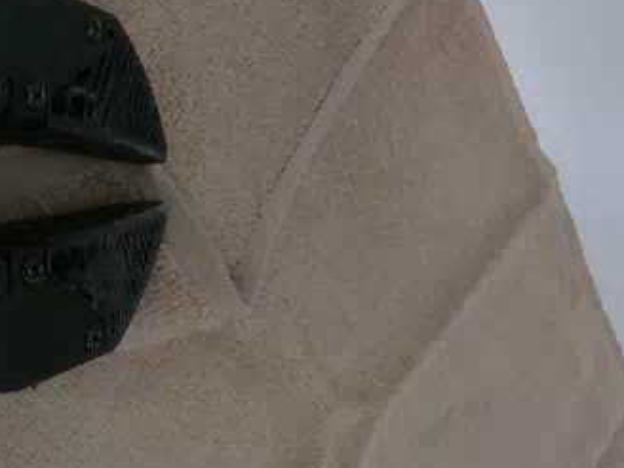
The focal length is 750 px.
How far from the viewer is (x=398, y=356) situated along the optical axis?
1.007ft

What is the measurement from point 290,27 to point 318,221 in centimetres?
6.8

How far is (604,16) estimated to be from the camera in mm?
365

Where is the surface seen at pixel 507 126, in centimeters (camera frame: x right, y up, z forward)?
(8.7, 4.8, 32.4)

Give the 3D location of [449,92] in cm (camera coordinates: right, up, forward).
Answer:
(5.6, 5.8, 29.6)

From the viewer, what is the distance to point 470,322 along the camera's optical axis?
0.33 m

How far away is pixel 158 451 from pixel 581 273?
24.0 cm

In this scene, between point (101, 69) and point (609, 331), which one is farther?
point (609, 331)

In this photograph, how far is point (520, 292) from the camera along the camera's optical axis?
35.3cm

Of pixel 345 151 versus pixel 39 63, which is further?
pixel 345 151

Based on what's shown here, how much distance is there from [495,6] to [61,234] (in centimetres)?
21.4

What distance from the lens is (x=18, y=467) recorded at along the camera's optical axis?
22.2cm

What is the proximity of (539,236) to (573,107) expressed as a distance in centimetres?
6.9

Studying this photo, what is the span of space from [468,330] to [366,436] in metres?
0.07

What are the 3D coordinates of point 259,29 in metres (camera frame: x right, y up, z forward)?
(-0.016, 0.065, 0.239)

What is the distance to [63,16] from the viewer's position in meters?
0.17

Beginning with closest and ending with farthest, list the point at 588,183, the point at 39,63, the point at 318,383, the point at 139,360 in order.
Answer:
the point at 39,63, the point at 139,360, the point at 318,383, the point at 588,183

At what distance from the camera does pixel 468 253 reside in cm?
32.4

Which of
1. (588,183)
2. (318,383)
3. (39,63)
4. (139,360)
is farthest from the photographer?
(588,183)

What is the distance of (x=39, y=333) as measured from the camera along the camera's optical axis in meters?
0.17

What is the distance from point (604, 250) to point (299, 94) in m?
0.23

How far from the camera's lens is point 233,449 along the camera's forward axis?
26.6 cm

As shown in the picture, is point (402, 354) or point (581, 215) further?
point (581, 215)
